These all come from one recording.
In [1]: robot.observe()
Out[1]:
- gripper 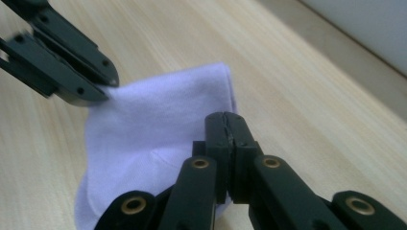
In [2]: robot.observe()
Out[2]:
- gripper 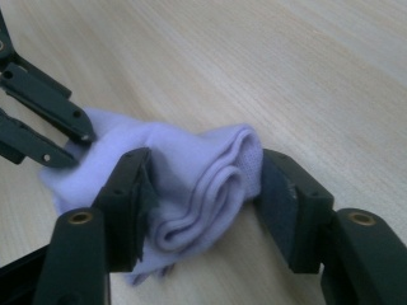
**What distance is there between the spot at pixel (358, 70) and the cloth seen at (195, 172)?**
3.5 in.

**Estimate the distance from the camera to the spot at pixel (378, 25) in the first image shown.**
5.5 in.

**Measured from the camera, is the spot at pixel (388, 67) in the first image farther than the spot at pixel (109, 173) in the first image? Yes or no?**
Yes.

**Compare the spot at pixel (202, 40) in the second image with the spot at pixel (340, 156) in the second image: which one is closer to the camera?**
The spot at pixel (340, 156) in the second image.

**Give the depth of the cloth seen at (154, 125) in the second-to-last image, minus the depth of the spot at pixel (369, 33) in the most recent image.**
-1.2 in.

